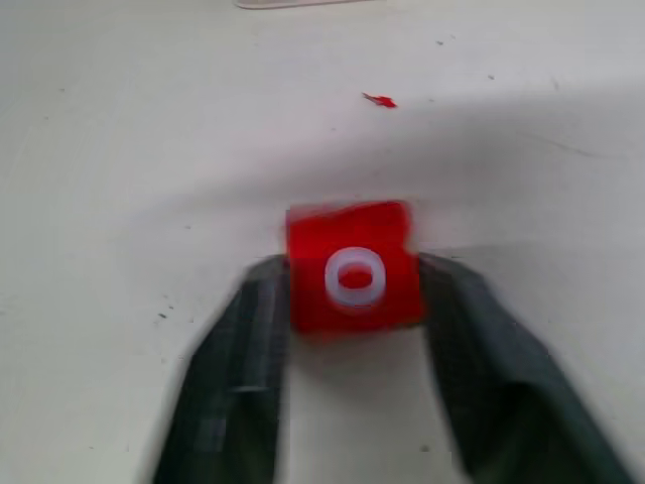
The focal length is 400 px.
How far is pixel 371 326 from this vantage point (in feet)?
0.29

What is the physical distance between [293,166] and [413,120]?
0.04 metres

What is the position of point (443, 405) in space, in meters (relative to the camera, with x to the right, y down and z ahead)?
(0.024, 0.032, 0.076)

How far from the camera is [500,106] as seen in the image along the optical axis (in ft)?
0.37

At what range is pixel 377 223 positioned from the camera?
97 mm

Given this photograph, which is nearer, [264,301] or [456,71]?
[264,301]

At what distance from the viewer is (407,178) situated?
109 mm

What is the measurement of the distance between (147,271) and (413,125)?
0.08 meters

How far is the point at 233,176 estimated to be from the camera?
0.11 metres

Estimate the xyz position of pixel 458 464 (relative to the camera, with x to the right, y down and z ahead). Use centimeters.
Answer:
(2.3, 3.7, 6.6)

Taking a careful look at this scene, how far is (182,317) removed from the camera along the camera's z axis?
0.10 metres

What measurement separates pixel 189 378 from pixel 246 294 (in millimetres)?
20

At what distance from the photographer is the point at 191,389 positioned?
6.1 cm

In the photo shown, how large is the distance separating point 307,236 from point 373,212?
0.02 metres

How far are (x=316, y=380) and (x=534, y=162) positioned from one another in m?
0.08

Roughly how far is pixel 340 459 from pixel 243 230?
0.06m

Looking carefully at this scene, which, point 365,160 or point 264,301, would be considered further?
point 365,160

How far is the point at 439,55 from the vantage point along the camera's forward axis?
0.380 ft

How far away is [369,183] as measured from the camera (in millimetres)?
109

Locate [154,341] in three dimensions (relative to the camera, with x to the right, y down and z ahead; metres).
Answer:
(-0.040, 0.025, 0.098)
